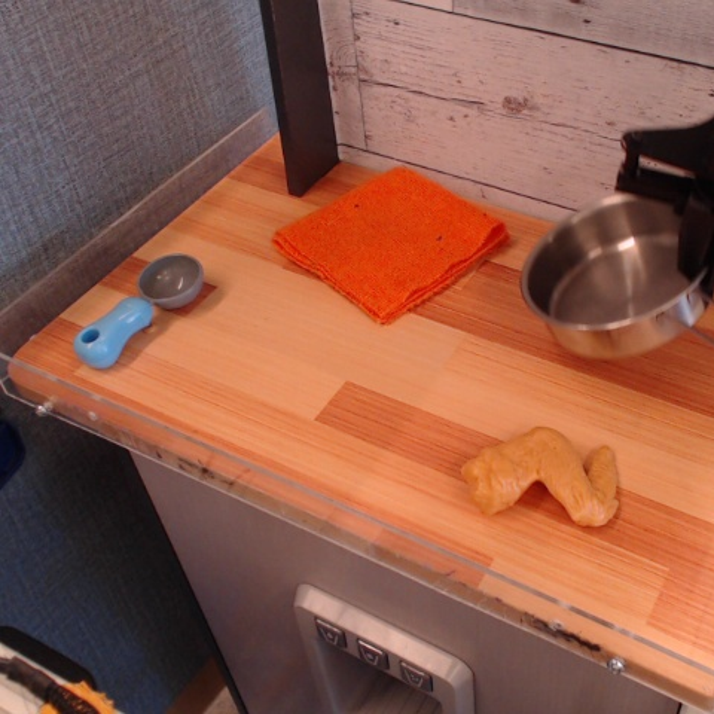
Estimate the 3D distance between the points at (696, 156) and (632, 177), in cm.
3.1
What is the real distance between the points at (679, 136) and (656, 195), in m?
0.03
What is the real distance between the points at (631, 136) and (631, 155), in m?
0.009
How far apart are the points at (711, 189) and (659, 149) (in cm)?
3.2
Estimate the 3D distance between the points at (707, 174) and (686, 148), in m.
0.02
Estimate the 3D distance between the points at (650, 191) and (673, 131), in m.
0.03
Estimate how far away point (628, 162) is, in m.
0.40
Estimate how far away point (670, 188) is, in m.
0.40
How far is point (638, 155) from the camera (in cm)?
39.6
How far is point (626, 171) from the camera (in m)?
0.40
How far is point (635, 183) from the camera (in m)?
0.41
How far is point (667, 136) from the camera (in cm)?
39.1
